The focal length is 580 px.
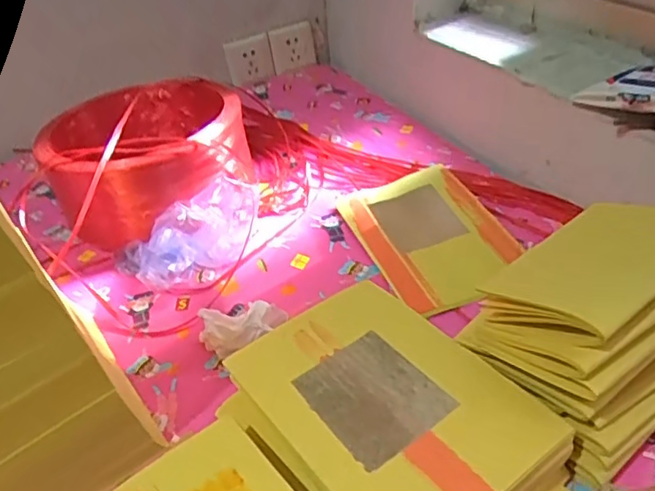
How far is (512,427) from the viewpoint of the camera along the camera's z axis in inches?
15.99

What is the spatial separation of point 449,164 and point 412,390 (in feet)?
1.374

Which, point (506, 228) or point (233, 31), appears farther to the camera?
point (233, 31)

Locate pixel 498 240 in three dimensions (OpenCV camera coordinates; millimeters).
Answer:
(196, -5, 662)

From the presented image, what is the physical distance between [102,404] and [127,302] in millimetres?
232

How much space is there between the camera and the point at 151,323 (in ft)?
2.088

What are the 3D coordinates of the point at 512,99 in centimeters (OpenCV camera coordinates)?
(24.3, -19.2, 75.6)

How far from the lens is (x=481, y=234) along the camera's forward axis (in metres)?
0.674

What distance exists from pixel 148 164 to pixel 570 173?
0.502m

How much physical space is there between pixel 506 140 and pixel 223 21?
58.1cm

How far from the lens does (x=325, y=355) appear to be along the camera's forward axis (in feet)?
1.602

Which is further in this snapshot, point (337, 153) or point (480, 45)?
point (337, 153)

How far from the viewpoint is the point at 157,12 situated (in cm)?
104.6

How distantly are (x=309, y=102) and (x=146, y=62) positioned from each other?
0.352 m

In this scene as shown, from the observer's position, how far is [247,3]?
1.043 meters

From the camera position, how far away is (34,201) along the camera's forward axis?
877 millimetres

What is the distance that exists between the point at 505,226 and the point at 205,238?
0.353 m

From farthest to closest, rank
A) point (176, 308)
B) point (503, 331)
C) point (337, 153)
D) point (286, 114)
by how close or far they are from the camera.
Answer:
1. point (286, 114)
2. point (337, 153)
3. point (176, 308)
4. point (503, 331)

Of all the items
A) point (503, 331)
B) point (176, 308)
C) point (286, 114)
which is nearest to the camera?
point (503, 331)

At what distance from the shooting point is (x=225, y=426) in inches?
18.05

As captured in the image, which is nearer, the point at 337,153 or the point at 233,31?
the point at 337,153

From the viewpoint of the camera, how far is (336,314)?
1.700ft

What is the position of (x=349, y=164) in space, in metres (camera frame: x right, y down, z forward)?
(0.031, -0.118, 0.837)
